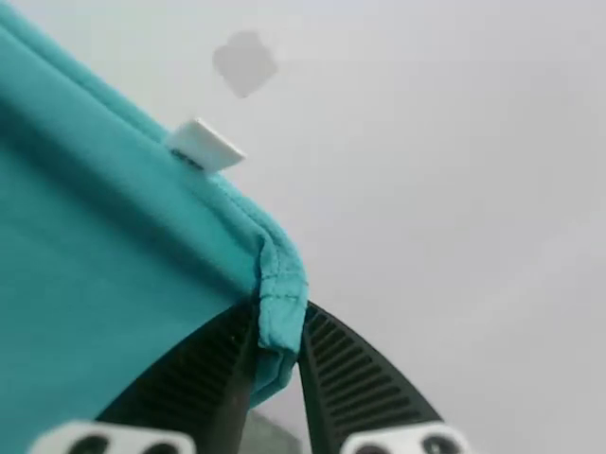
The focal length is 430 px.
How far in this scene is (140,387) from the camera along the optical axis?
8.6cm

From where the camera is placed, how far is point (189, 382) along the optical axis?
0.090 meters
